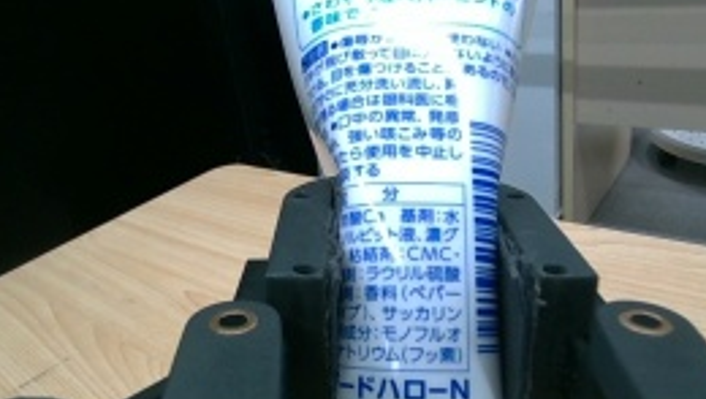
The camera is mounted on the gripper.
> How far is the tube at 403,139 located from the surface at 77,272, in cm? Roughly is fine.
They're about 41 cm apart.
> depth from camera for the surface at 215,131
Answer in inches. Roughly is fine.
Its depth is about 59 in.
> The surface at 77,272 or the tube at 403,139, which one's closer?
I'd say the tube at 403,139.
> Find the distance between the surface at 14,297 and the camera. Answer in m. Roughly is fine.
About 0.41 m from the camera.
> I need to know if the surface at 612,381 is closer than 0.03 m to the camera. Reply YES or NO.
NO.
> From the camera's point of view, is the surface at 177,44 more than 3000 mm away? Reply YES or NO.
NO.
